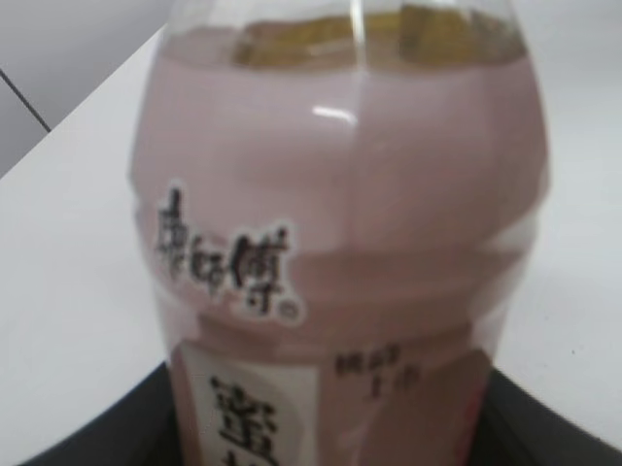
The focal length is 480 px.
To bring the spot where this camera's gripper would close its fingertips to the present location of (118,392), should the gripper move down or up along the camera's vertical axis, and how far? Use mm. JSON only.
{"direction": "down", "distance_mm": 48}

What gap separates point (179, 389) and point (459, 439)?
2.13 inches

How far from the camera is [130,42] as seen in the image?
59.8 centimetres

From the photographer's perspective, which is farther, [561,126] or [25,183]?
[25,183]

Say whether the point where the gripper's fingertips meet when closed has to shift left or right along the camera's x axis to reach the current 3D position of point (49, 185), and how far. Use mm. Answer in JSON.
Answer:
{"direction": "left", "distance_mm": 206}

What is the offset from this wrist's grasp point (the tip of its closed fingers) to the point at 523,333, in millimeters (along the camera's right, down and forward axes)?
(87, 14, 85)

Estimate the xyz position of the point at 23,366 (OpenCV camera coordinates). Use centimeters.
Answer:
(-15.1, 7.9, 25.3)

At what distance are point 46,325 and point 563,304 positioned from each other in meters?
0.27

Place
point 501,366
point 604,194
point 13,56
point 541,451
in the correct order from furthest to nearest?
point 13,56 → point 604,194 → point 501,366 → point 541,451

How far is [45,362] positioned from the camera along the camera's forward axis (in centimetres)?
25.1

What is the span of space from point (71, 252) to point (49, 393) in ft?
0.33

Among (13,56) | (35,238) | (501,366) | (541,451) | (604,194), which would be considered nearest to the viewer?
(541,451)

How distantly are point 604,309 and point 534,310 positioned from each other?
2.7cm

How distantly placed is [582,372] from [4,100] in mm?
546

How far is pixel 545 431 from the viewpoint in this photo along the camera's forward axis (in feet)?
0.24

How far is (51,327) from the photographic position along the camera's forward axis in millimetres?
268

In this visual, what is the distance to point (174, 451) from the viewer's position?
8.1 cm

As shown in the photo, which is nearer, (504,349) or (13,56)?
(504,349)

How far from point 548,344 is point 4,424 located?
0.827ft

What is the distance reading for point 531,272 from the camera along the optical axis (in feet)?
0.74

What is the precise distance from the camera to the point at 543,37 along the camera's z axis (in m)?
0.35

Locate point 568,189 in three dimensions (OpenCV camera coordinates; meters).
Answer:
(0.134, -0.014, 0.252)

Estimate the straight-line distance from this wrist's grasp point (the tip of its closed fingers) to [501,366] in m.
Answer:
0.11

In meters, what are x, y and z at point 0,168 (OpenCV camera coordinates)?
(-0.317, -0.050, 0.493)

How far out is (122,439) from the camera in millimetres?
72

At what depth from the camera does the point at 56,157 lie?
0.40m

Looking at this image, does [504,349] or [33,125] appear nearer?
[504,349]
